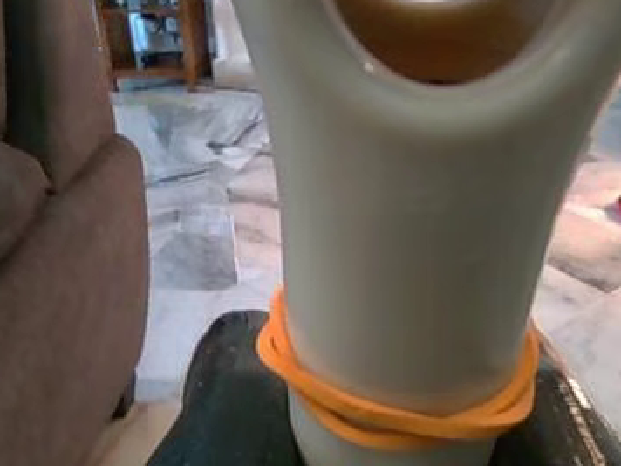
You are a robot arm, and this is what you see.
(1) If I'm looking through this camera, how far away is point (x=327, y=440)? (Unit: metres) Number only.
Solution: 0.062
(2) If I'm looking through this camera, how far away is point (x=450, y=178)? (Unit: metres) Number only.
Solution: 0.074
(3) If I'm looking through this camera, how far away is point (x=63, y=304)? (Unit: metres) Number only.
Solution: 0.827
(4) If I'm looking through this camera, how far away is point (x=88, y=388)? (Unit: metres) Number only.
Solution: 0.900
(5) If I'm looking through this camera, how far away is point (x=525, y=121)? (Unit: metres) Number only.
Solution: 0.072
